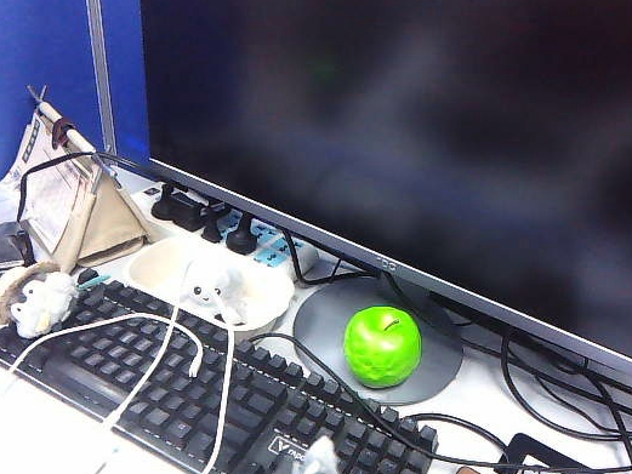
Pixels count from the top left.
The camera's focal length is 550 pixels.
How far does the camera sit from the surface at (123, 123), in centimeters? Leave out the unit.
88.8
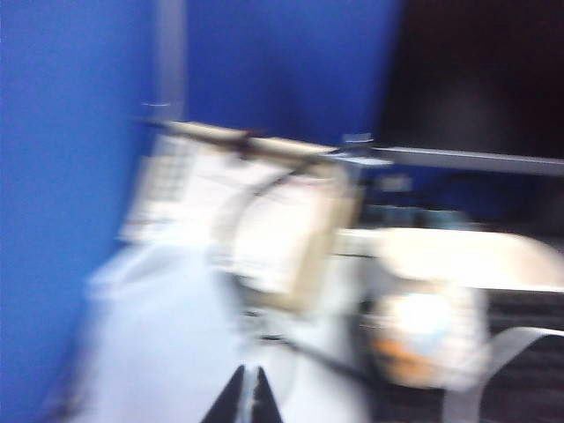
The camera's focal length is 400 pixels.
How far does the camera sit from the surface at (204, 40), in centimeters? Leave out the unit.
49.9
